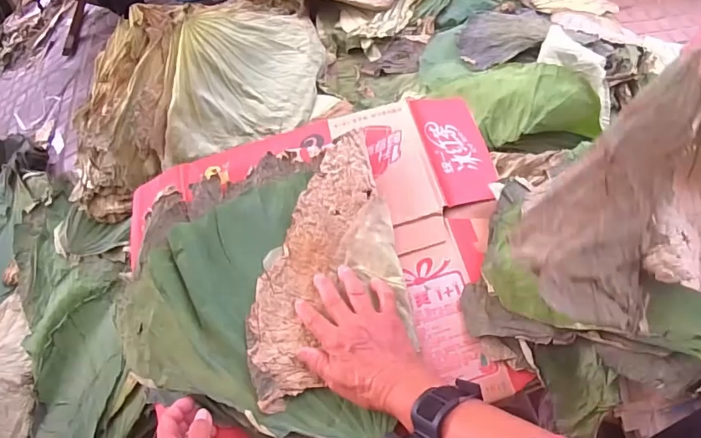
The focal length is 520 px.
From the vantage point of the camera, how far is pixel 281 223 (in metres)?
0.580

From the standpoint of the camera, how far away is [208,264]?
552mm

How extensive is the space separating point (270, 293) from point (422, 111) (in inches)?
11.74

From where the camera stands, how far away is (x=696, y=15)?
98.2cm

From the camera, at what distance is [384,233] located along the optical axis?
21.45 inches

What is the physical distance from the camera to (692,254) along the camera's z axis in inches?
14.16

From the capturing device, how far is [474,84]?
30.63 inches

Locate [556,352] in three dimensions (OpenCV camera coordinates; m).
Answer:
(0.198, 0.131, 0.459)

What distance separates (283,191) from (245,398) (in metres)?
0.234

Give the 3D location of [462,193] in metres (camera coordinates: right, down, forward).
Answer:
(0.129, -0.030, 0.583)

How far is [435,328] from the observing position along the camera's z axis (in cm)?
50.4

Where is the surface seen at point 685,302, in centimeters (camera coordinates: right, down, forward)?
(31.6, 7.7, 40.9)

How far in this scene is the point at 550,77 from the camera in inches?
27.86

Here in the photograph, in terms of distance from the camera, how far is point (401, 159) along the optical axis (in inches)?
24.20
